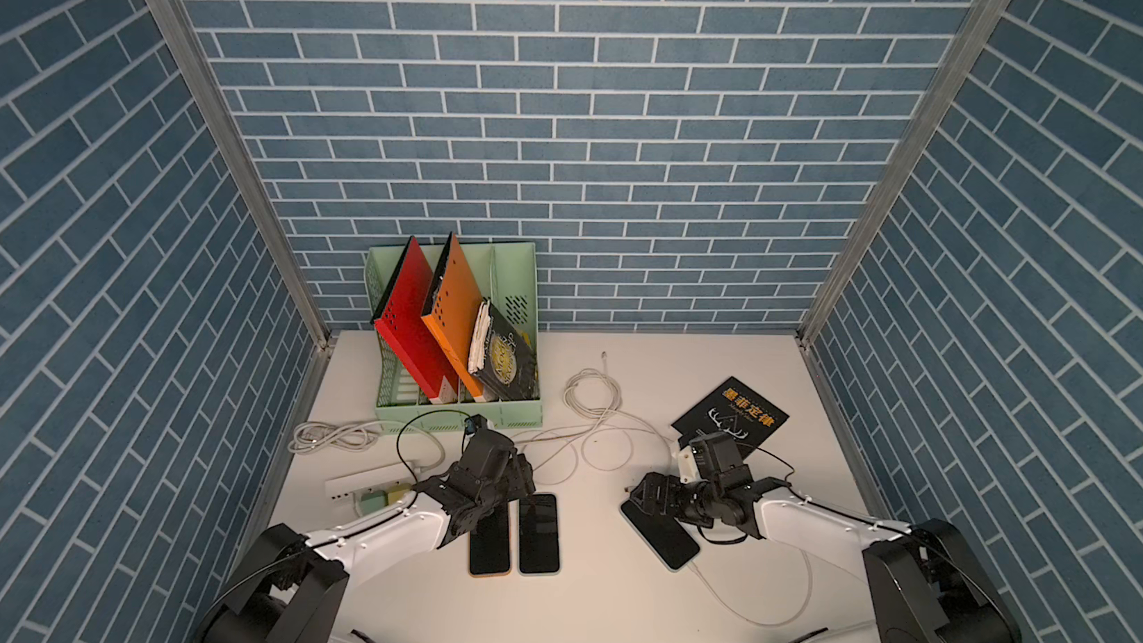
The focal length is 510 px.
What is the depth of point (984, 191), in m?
0.78
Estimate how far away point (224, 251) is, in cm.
89.8
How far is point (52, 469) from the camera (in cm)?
58.1
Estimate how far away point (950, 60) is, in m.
0.81
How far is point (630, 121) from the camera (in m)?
0.88
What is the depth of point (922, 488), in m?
0.91
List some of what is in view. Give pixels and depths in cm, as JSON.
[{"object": "orange folder", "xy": [454, 295], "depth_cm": 89.7}, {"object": "grey power strip cord", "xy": [355, 433], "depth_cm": 99.3}, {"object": "red folder", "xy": [399, 319], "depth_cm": 86.6}, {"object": "black book in organizer", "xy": [502, 363], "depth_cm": 99.5}]
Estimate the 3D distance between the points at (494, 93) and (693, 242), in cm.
49.0
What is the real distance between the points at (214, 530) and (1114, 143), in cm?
136.7
